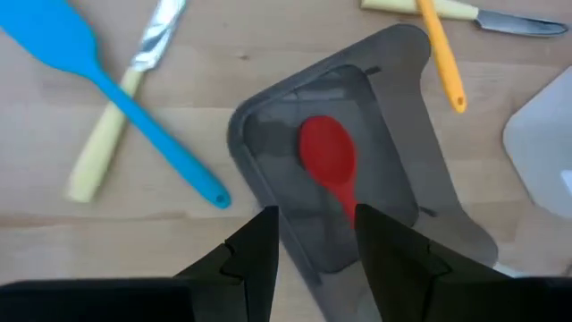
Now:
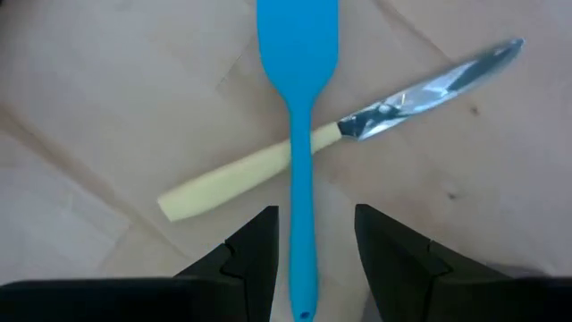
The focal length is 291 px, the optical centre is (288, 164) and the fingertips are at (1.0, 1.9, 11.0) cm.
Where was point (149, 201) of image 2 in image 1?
[62, 201]
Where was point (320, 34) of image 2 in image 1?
[55, 19]
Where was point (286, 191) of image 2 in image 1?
[141, 133]
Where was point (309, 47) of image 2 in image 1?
[57, 31]
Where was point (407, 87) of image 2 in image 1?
[151, 15]
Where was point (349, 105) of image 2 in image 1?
[130, 49]
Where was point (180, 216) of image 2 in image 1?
[88, 194]
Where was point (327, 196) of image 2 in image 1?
[170, 116]
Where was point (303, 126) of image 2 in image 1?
[109, 85]
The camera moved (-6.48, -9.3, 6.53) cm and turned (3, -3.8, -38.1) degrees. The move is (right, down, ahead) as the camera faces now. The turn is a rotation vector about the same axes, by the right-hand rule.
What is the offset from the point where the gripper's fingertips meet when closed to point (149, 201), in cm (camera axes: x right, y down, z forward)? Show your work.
Same point in image 1: (62, 201)
Lens distortion: small
With the camera's turn undone = (62, 201) rotated by (-3, 3.8, 38.1) degrees = (110, 79)
Parallax in y = 79 − 201 = -122 px
Pixels from centre = 79 − 164 = -85 px
Depth = (focal length × move down − pixels from centre × move ahead) / parallax = (291 × (-9.3) − (-85) × 6.53) / (-122) = (-2706.3 − (-555.05)) / (-122) = -2151.25 / (-122) = 17.6 cm
Right of the camera = (x − centre x) × depth / focal length = (149 − 288) × 17.6 / 291 = -8.4 cm
Down from the camera = (y − centre y) × depth / focal length = (201 − 164) × 17.6 / 291 = 2.2 cm
Offset = (right, down, depth) − fingertips = (-8.4, 2.2, 17.6) − (1.0, 1.9, 11.0) = (-9.4, 0.3, 6.6) cm
Between the fingers? no
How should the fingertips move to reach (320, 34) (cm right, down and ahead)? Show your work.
Same point in image 1: (55, 19)
Lens distortion: small
With the camera's turn undone = (55, 19) rotated by (-3, 3.8, 38.1) degrees = (213, -57)
Parallax in x = 213 − 320 = -107 px
Pixels from centre = 213 − 288 = -75 px
Depth = (focal length × move right − pixels from centre × move ahead) / parallax = (291 × (-6.48) − (-75) × 6.53) / (-107) = (-1885.68 − (-489.75)) / (-107) = -1395.93 / (-107) = 13.0 cm
Right of the camera = (x − centre x) × depth / focal length = (320 − 288) × 13.0 / 291 = 1.4 cm
Down from the camera = (y − centre y) × depth / focal length = (34 − 164) × 13.0 / 291 = -5.8 cm
Offset = (right, down, depth) − fingertips = (1.4, -5.8, 13.0) − (1.0, 1.9, 11.0) = (0.4, -7.7, 2.0) cm
Between the fingers? no
